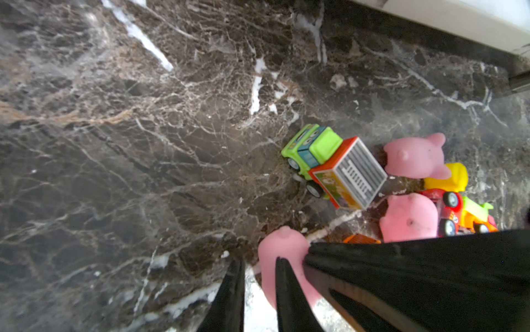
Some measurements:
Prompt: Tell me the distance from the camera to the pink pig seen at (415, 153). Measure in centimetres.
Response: 13.7 centimetres

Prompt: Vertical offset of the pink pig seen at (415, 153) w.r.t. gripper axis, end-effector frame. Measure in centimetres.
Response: up by 3.0 centimetres

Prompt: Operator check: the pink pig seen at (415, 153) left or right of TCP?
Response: right

